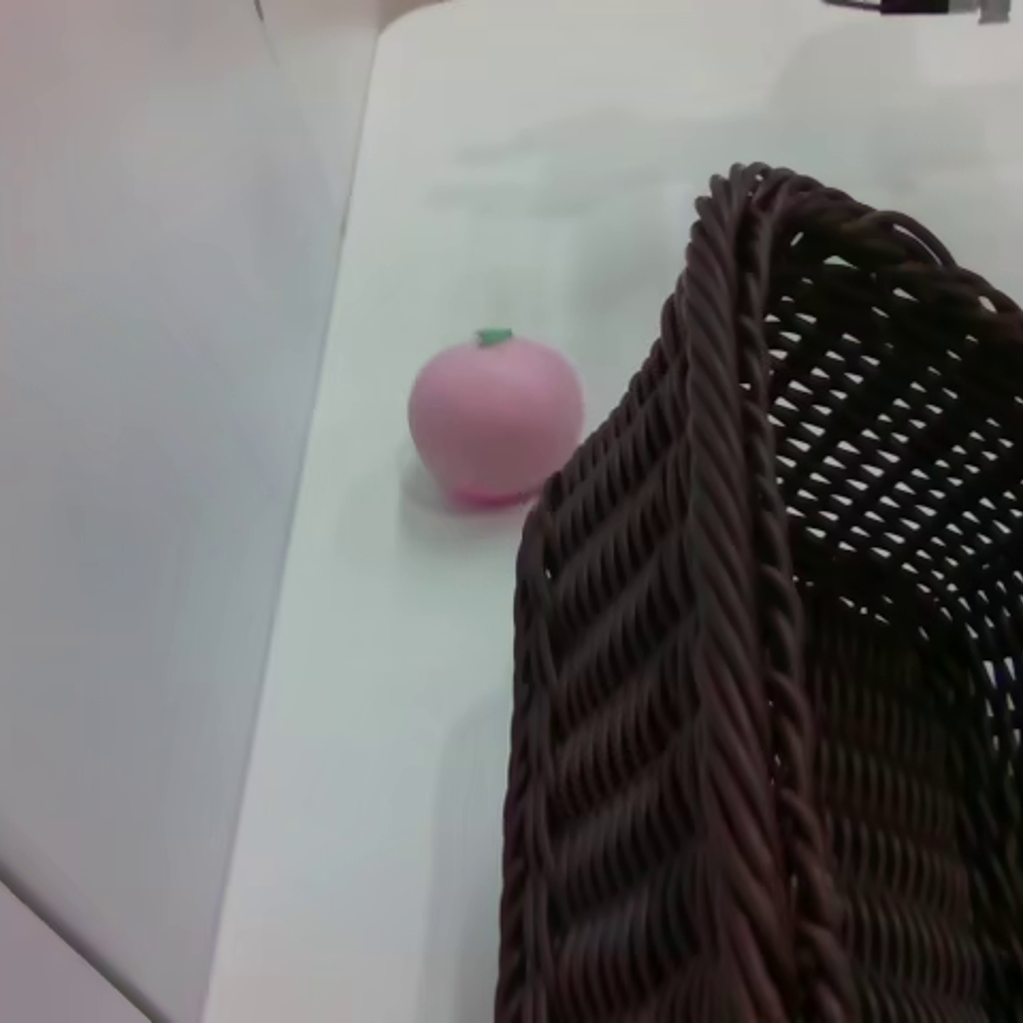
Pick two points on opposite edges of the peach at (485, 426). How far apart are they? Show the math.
Actual size ≈ 6.4 cm
Opposite edges: (420, 459), (579, 380)
Size in the image = √((579 - 420)² + (459 - 380)²) = 178 px
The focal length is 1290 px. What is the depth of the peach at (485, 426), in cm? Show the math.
Distance from the camera = focal length · actual size / size in the image = 1290 · 6.4 / 178 = 46.4 cm
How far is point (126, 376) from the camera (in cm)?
39.0
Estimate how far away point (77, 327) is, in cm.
36.5
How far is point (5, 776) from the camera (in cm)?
30.5
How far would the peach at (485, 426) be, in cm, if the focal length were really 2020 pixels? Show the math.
Distance from the camera = focal length · actual size / size in the image = 2020 · 6.4 / 178 = 72.6 cm
